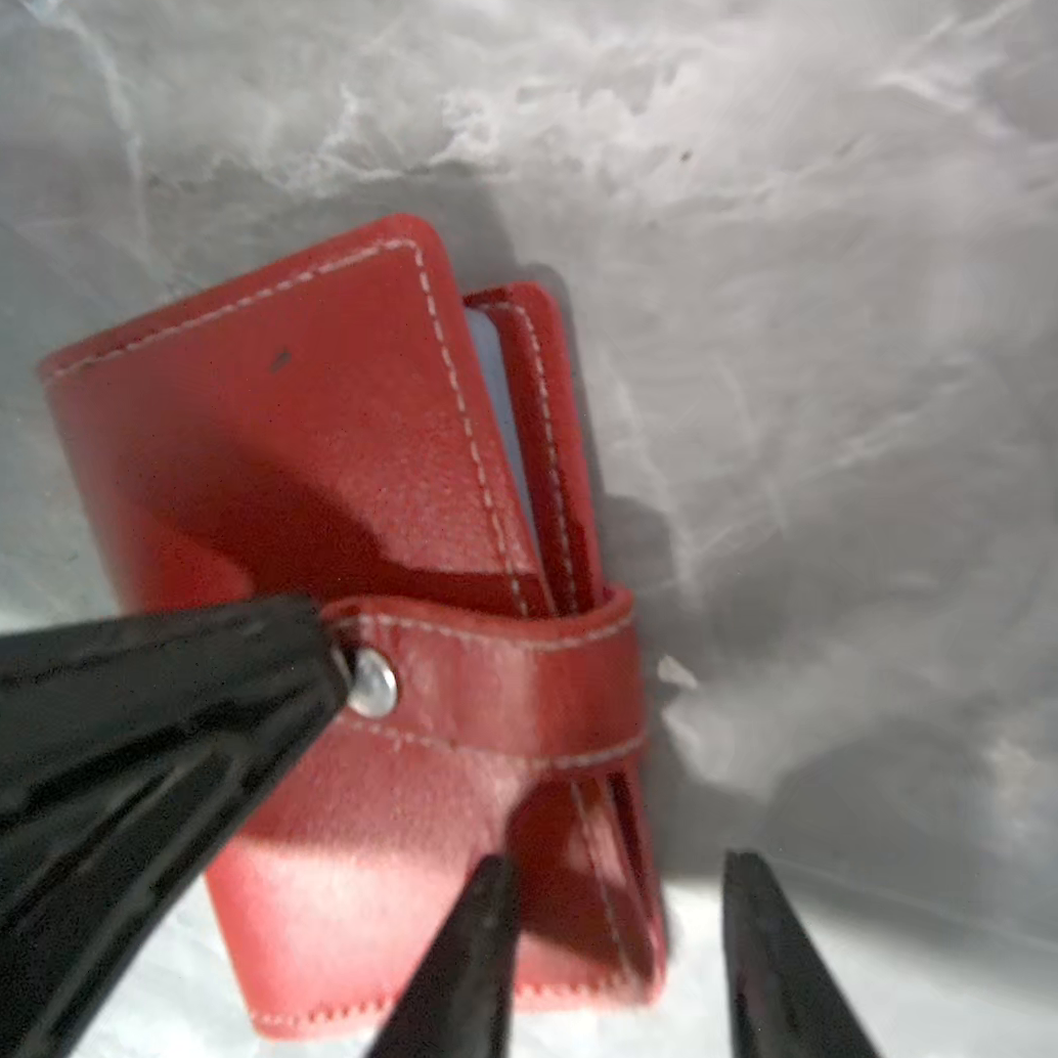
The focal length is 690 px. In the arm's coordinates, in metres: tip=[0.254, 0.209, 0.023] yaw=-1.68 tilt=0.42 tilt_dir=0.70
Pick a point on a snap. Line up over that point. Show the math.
Snap: at (371, 684)
Where the gripper would land: (607, 888)
Gap right in the image ≈ -0.031 m
Gap up in the image ≈ 0.027 m
Image right, in the arm's axes = (cos(yaw), sin(yaw)) = (cos(-1.68), sin(-1.68)) = (-0.109, -0.994)
Image up, in the arm's axes = (-sin(yaw), cos(yaw)) = (0.994, -0.109)
Move = gap right * image right + gap up * image up = -0.031 * (-0.109, -0.994) + 0.027 * (0.994, -0.109) = (0.030, 0.028) m
Target = tip + move = (0.254, 0.209) + (0.030, 0.028) = (0.284, 0.237) m
Distance to move = sqrt(0.030^2 + 0.028^2) = 0.041 m
Lined up already (within 0.02 m)? 0.041 >= 0.02, so no
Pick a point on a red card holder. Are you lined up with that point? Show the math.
Red card holder: at (333, 436)
Where the gripper would land: (607, 888)
Gap right in the image ≈ -0.035 m
Gap up in the image ≈ 0.057 m
Image right, in the arm's axes = (cos(yaw), sin(yaw)) = (cos(-1.68), sin(-1.68)) = (-0.109, -0.994)
Image up, in the arm's axes = (-sin(yaw), cos(yaw)) = (0.994, -0.109)
Move = gap right * image right + gap up * image up = -0.035 * (-0.109, -0.994) + 0.057 * (0.994, -0.109) = (0.060, 0.029) m
Target = tip + move = (0.254, 0.209) + (0.060, 0.029) = (0.314, 0.238) m
Distance to move = sqrt(0.060^2 + 0.029^2) = 0.067 m
Lined up (within 0.02 m)? 0.067 >= 0.02, so no
